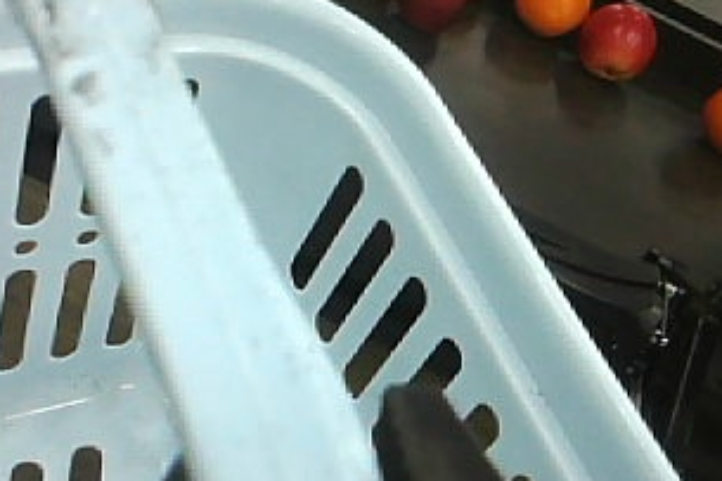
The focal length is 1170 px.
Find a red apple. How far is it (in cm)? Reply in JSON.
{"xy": [619, 34], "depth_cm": 141.0}
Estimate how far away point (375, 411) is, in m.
0.27
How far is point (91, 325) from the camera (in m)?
0.31
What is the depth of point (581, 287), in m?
0.44
